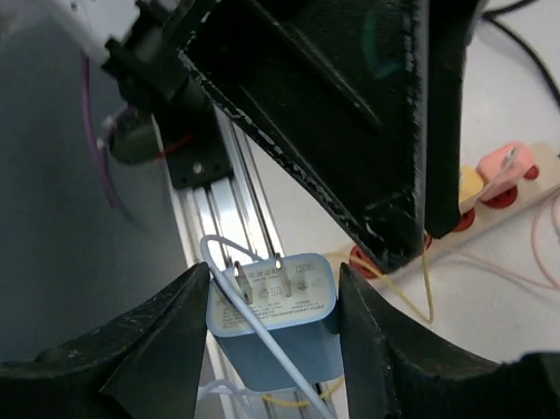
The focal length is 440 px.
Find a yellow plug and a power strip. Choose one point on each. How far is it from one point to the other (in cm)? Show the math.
Yellow plug: at (472, 183), depth ≈ 36.5 cm
Power strip: at (553, 172), depth ≈ 40.1 cm
Difference in the image plane ≈ 9.2 cm
Depth difference = 40.1 - 36.5 = 3.6 cm
Total distance = sqrt(difference in the image plane^2 + depth difference^2) = sqrt(9.2^2 + 3.6^2) = 9.9 cm
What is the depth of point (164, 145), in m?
0.52
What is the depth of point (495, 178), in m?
0.36
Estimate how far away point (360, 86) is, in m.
0.11
